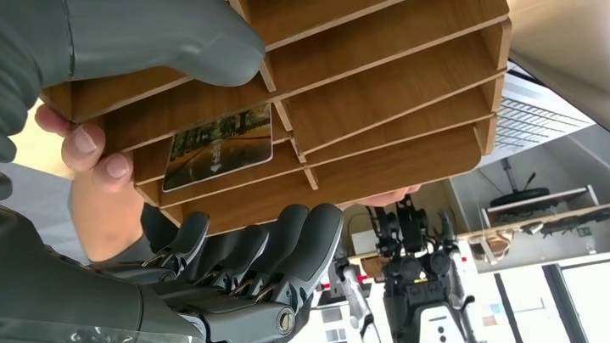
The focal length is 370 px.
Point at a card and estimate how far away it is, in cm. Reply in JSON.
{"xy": [217, 147], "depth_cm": 17.0}
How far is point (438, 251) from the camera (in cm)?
202.9
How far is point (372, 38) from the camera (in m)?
0.16
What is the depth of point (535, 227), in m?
2.35
